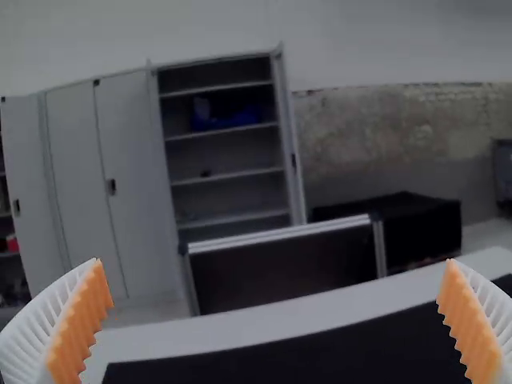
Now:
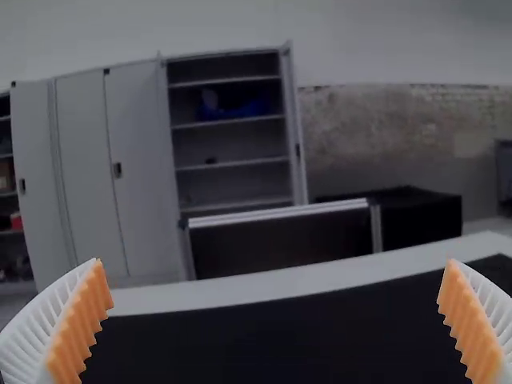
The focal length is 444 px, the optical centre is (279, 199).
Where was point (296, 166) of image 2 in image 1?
[292, 175]
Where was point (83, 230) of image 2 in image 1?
[80, 247]
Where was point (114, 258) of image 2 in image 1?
[112, 275]
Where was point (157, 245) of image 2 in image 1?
[154, 260]
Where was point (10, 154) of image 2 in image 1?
[3, 174]
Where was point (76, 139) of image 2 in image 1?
[68, 156]
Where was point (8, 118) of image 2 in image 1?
[0, 135]
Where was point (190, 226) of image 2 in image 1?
[189, 251]
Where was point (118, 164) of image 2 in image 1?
[112, 180]
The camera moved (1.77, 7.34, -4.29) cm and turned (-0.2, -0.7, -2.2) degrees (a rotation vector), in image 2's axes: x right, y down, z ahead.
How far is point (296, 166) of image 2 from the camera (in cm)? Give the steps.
Same point in image 1: (292, 175)
Lens distortion: small
With the camera's turn undone = (292, 175) rotated by (0.2, 0.7, 2.2) degrees = (298, 174)
Shift in y = 174 − 166 = 8 px, too small to triangulate
Depth ≈ 335.7 cm
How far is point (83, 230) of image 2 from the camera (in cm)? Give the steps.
Same point in image 1: (80, 247)
Lens distortion: too large to triangulate
Depth ≈ 333.9 cm
